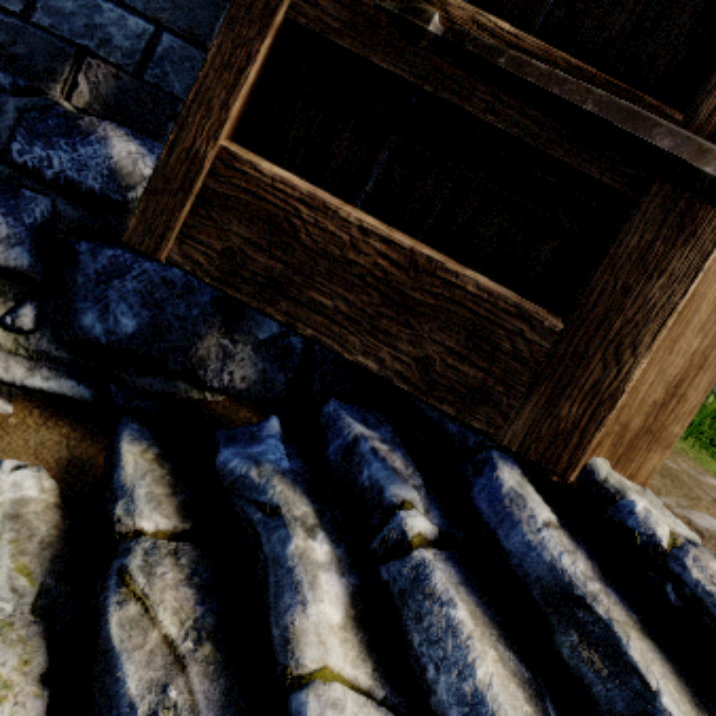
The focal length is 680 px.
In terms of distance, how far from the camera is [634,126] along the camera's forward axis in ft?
5.16

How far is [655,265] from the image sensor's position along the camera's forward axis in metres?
1.66

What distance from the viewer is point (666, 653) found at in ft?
5.55

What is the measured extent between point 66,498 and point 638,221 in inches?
64.6

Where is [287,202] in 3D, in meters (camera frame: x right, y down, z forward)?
(-0.18, -0.41, 1.70)

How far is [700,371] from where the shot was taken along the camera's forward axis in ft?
6.98

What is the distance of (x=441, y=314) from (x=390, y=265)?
0.18 m

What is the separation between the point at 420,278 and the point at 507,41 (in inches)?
24.1

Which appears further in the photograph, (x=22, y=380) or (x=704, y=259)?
(x=22, y=380)

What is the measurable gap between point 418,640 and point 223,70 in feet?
4.67

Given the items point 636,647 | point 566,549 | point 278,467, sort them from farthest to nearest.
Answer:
point 278,467 > point 566,549 > point 636,647

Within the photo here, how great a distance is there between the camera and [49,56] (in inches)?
80.7

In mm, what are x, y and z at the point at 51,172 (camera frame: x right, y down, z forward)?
(-919, -561, 1947)

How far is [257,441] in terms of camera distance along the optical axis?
208cm

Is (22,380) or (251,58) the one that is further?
(22,380)

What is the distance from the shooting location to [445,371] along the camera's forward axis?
1768 mm

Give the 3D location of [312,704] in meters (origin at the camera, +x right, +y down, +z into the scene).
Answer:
(-0.09, 0.66, 1.39)

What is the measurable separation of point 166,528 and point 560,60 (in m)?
1.53

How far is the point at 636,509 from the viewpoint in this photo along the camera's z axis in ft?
6.49

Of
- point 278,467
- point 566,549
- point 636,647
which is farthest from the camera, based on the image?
point 278,467

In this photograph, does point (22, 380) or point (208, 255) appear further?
point (22, 380)

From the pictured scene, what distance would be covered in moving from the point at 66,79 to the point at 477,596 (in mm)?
1980

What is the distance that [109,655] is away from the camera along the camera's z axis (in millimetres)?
1411
